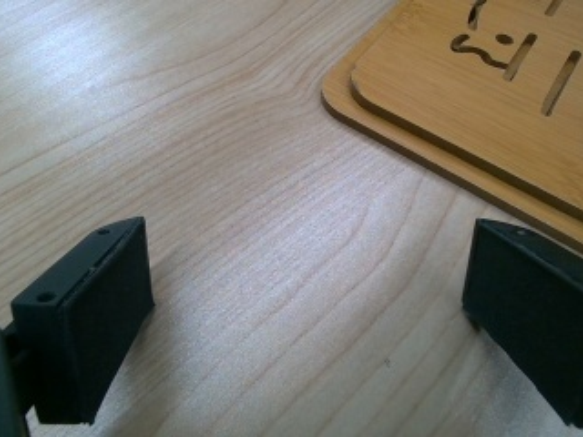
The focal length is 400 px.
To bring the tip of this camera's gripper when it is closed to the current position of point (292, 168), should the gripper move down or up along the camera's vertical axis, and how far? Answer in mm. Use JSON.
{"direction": "up", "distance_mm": 23}

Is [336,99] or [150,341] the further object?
[336,99]

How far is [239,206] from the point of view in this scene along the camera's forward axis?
11.3 cm

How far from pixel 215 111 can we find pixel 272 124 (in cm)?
1.9

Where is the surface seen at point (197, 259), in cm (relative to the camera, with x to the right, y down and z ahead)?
(-2.5, 1.1, 10.5)

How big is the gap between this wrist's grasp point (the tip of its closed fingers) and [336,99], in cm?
5.0

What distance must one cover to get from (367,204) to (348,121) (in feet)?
0.098

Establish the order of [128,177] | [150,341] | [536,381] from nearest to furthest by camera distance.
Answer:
[536,381] → [150,341] → [128,177]

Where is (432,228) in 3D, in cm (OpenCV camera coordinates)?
(3.9, 0.3, 11.2)

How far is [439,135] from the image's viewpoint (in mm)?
119

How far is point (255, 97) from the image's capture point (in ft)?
0.436

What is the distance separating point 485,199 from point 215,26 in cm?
11.4

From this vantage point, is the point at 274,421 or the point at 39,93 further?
the point at 39,93

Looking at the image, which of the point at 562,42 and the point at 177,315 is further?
the point at 562,42

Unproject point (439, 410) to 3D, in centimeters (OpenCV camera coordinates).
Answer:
(3.3, 4.4, 9.0)

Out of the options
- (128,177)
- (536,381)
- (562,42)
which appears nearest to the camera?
(536,381)

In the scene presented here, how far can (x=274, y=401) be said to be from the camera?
9.0cm

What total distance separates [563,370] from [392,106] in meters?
0.083

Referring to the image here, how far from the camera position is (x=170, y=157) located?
120mm

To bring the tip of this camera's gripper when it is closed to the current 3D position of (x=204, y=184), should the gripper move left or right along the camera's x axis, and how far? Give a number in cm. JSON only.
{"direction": "left", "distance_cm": 3.0}

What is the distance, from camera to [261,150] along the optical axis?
0.123m

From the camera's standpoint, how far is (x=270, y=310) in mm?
100

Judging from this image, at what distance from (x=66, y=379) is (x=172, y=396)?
34mm

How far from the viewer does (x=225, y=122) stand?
12.7cm

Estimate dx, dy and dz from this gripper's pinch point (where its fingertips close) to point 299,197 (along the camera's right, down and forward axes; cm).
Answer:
(-0.2, -1.4, 0.1)

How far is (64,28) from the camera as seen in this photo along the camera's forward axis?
0.483 feet
